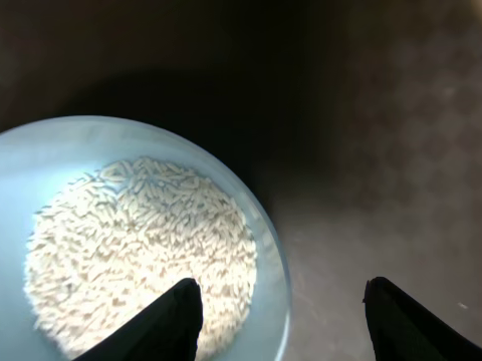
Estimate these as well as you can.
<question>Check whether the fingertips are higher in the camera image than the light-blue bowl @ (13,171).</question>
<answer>Nope.</answer>
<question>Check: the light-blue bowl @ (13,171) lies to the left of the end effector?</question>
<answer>Yep.</answer>
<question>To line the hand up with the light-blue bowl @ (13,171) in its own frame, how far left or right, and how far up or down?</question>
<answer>Go 9.3 centimetres left and 2.5 centimetres up.</answer>
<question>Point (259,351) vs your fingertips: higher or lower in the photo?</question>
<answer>In the photo, point (259,351) appears lower than the fingertips.</answer>
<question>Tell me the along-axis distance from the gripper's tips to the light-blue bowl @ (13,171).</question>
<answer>3.2 centimetres or so.</answer>
